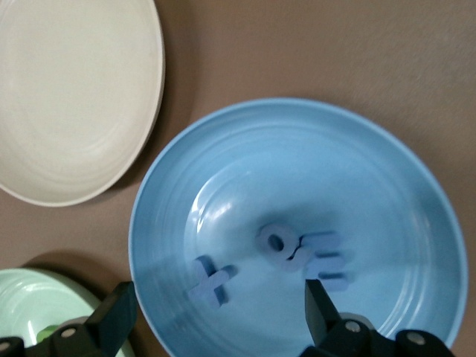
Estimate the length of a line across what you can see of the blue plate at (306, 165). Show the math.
True span: about 19.8 cm
Edge pixels: (129, 238), (454, 215)
Apparent span = sqrt((454 - 129)^2 + (238 - 215)^2) = 326 px
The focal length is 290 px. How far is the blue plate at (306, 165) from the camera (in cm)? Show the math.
Depth = focal length * true span / apparent span = 290 * 19.8 / 326 = 17.6 cm
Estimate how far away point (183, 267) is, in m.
0.216
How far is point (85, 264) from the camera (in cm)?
25.4
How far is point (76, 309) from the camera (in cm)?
25.3
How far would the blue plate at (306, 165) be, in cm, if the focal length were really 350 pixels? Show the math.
Depth = focal length * true span / apparent span = 350 * 19.8 / 326 = 21.3 cm
